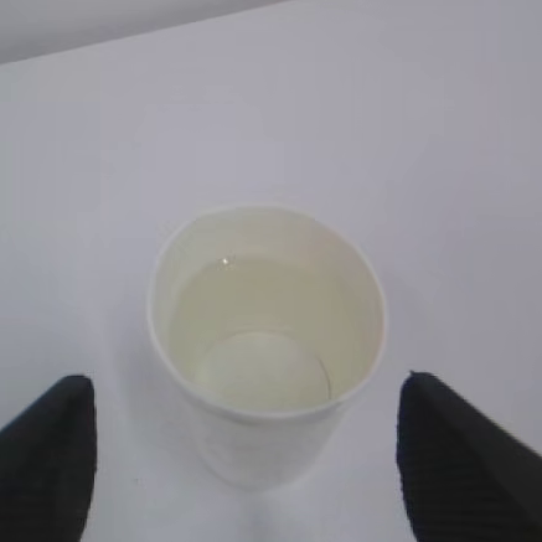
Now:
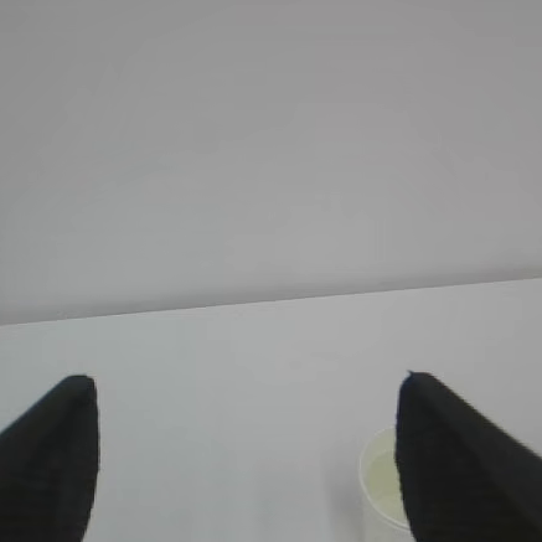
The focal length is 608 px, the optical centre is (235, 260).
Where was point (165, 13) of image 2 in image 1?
out of view
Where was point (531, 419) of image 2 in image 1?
[420, 167]
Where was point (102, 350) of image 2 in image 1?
out of view
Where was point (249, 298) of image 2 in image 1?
out of view
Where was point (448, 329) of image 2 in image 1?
[279, 63]
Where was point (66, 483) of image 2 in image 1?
on the gripper
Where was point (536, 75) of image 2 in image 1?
out of view
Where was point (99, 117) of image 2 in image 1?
out of view
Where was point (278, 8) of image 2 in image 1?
out of view
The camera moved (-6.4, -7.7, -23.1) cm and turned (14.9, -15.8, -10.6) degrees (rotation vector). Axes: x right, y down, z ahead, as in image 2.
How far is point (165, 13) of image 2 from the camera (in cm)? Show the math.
In image 1: out of view, so can't triangulate
Estimated depth ≈ 50.7 cm
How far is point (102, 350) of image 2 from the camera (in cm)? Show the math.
In image 1: out of view, so can't triangulate
Estimated depth ≈ 63.6 cm
